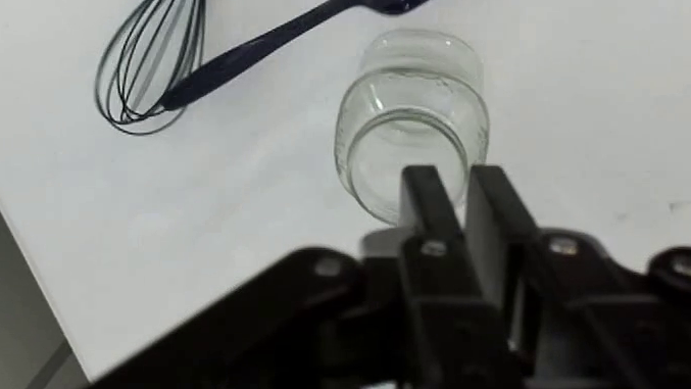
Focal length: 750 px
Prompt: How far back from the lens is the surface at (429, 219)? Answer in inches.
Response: about 5.6 in

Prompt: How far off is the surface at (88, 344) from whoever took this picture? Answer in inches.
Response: about 26.4 in

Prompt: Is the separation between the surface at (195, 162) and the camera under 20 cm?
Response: no

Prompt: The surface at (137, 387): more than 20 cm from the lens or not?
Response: no

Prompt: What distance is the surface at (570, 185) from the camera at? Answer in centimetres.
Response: about 55.0 cm

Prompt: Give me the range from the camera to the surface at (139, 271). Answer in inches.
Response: about 24.9 in

